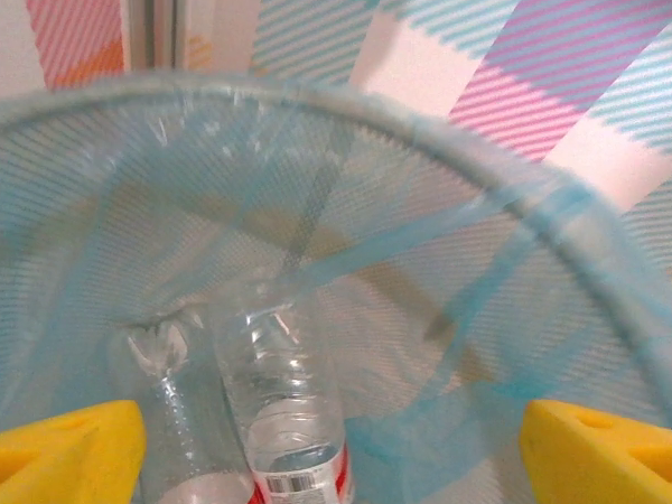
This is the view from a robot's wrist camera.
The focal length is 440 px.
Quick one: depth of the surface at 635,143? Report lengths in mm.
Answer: Roughly 337 millimeters
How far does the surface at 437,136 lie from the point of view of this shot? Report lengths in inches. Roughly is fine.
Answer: Roughly 7 inches
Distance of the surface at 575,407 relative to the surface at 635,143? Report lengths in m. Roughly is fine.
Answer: Roughly 0.33 meters
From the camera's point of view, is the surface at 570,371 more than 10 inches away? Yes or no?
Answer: No
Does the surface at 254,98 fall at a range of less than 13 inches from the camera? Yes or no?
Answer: Yes
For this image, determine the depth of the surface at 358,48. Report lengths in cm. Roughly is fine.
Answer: Roughly 35 centimeters
